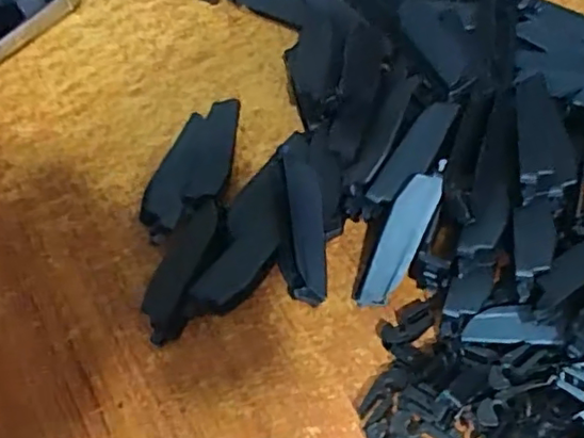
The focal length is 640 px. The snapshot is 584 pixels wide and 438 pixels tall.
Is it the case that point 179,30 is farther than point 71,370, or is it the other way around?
point 179,30

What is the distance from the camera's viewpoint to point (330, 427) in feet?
0.891

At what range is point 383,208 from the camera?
0.292 metres

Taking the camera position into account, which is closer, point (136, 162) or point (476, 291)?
point (476, 291)

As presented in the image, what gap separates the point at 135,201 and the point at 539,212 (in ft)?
0.675

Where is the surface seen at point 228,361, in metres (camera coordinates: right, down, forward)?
(-0.028, 0.065, 0.296)

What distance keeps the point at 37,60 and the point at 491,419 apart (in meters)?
0.339

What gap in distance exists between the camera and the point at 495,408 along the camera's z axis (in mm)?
244

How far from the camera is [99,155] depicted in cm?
37.4

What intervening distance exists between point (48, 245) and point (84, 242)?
1.7cm

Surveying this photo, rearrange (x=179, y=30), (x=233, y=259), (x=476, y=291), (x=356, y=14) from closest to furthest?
1. (x=476, y=291)
2. (x=233, y=259)
3. (x=356, y=14)
4. (x=179, y=30)

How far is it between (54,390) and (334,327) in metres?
0.126

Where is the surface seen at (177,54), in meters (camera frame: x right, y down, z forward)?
(-0.067, -0.099, 0.408)

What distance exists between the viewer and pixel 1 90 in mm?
408

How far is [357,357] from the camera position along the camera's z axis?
0.940ft

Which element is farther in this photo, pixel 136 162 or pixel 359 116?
pixel 136 162

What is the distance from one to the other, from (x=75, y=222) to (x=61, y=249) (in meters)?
0.017

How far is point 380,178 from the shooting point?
29.4cm

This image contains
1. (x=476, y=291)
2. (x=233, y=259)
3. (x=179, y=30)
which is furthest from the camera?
(x=179, y=30)

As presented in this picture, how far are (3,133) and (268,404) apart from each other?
8.81 inches

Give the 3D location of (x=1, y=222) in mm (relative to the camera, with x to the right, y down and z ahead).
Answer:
(-146, 2, 356)

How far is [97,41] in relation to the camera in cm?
42.2

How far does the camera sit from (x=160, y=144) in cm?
37.0
